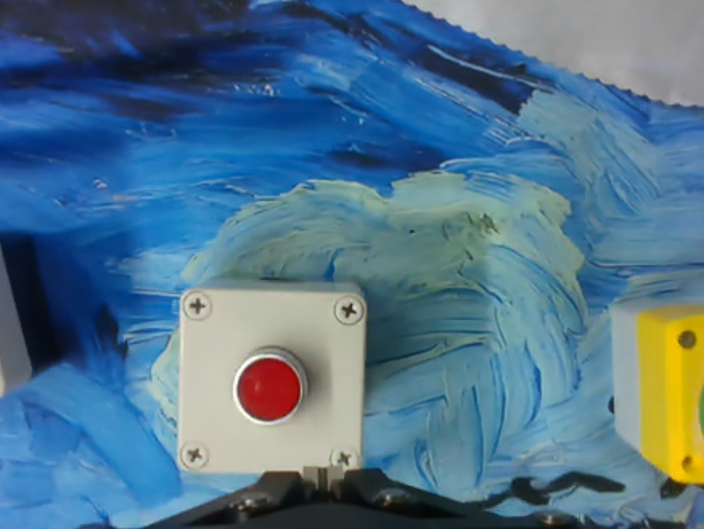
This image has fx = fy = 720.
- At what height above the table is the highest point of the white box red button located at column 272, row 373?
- Its top is 0.093 m up.
